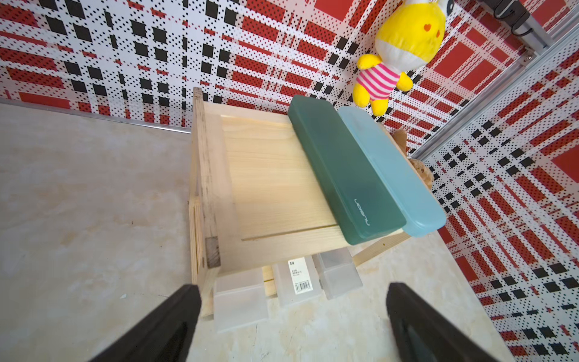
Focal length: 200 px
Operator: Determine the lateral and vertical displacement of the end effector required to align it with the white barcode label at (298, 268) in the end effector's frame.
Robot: Right 1.1 cm, then down 19.6 cm
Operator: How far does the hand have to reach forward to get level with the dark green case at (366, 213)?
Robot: 10.5 cm
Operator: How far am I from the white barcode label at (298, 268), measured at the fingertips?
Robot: 26.8 cm
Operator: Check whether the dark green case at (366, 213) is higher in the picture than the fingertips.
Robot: Yes
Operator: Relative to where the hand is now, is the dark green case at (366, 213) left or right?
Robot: Right
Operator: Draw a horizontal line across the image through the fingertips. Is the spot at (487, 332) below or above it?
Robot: Below
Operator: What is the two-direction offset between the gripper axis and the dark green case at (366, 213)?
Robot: Right 7.4 cm, then down 3.2 cm
